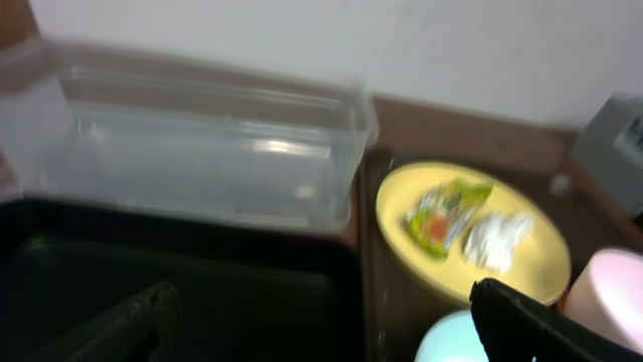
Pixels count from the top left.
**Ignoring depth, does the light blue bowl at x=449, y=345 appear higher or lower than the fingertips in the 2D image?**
Lower

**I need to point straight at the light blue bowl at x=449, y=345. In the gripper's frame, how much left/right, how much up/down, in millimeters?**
87 millimeters right / 126 millimeters down

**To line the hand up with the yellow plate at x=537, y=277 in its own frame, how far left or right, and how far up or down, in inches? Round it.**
8 inches right / 5 inches down

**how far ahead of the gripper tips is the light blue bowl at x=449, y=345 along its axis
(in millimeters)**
80 millimeters

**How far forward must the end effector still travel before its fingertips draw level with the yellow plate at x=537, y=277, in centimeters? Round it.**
16 centimeters

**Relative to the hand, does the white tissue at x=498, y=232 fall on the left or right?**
Right

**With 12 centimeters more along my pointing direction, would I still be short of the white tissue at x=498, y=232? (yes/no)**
Yes

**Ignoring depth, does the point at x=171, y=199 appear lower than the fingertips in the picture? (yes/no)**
No

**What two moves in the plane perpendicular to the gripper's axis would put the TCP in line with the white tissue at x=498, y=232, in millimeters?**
163 millimeters right / 104 millimeters down

